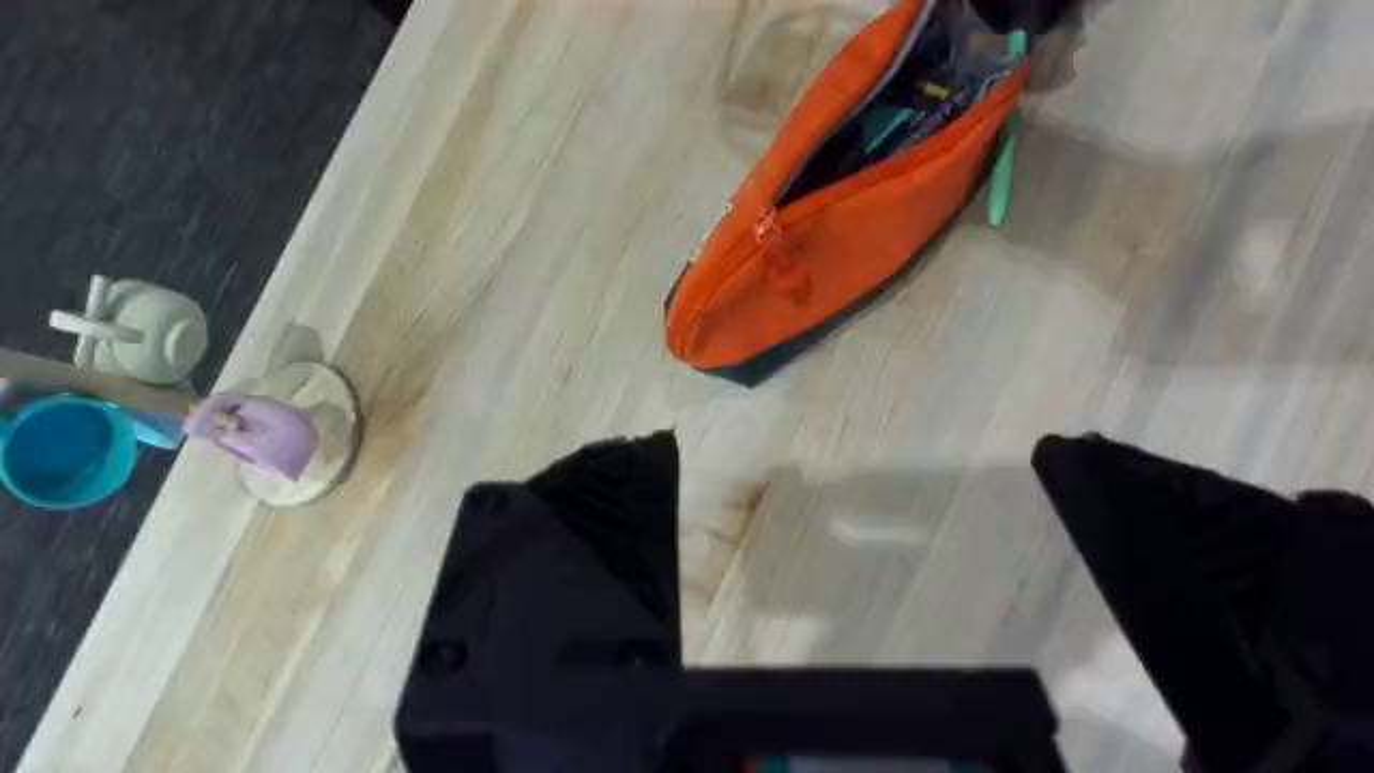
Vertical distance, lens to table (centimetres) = 43.8
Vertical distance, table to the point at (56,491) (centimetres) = 15.3
